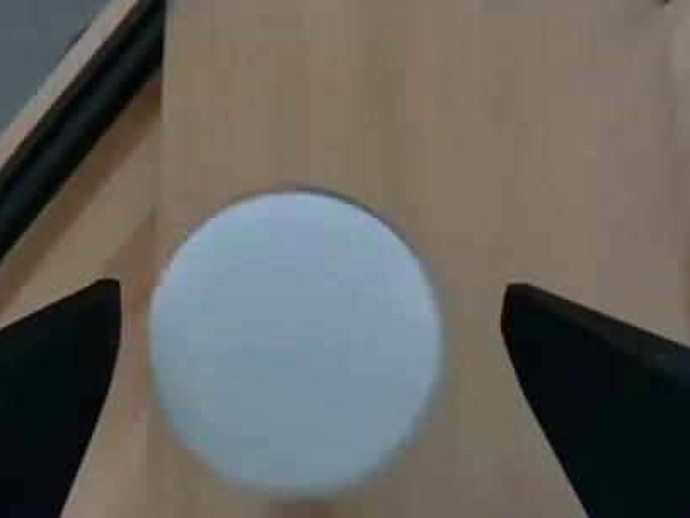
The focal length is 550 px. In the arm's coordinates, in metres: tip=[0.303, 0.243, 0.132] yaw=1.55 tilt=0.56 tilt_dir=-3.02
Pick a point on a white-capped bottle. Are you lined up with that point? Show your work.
White-capped bottle: at (295, 338)
Spot straight below the gripper: (324, 311)
Offset right in the image ~ -0.005 m
Offset up in the image ~ -0.004 m
Image right, in the arm's axes = (cos(yaw), sin(yaw)) = (cos(1.55), sin(1.55)) = (0.021, 1.000)
Image up, in the arm's axes = (-sin(yaw), cos(yaw)) = (-1.000, 0.021)
Move = offset right * image right + offset up * image up = -0.005 * (0.021, 1.000) + (-0.004) * (-1.000, 0.021) = (0.004, -0.005) m
New position = tip + move = (0.303, 0.243) + (0.004, -0.005) = (0.307, 0.238) m
Length of the move = sqrt(0.004**2 + (-0.005)**2) = 0.006 m
Lined up (within 0.02 m)? 0.006 < 0.02, so yes
